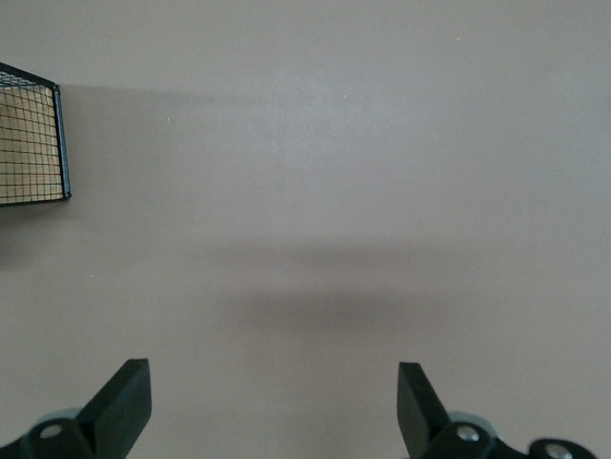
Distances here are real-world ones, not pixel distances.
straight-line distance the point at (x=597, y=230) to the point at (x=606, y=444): 31.3 centimetres
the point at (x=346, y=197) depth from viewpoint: 57.1 centimetres
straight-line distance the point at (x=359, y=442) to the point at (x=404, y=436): 54.1 centimetres
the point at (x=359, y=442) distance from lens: 61.8 centimetres
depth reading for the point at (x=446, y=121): 55.4 centimetres
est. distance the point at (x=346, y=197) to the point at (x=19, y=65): 47.5 centimetres
